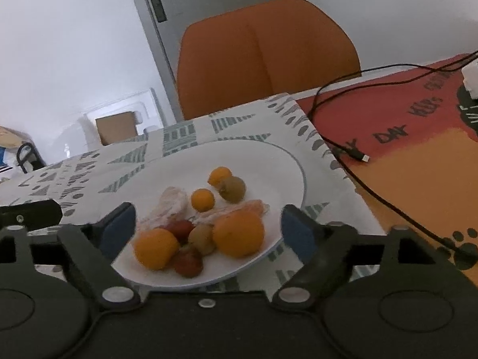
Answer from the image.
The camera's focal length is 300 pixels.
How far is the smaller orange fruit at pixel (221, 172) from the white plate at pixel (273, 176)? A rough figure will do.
About 6cm.
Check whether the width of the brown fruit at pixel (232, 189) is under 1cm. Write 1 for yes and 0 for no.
0
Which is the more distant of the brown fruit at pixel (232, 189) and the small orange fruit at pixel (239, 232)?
The brown fruit.
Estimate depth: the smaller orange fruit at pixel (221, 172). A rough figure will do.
About 32cm.
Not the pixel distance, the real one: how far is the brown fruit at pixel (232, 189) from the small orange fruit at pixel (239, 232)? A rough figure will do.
About 8cm.
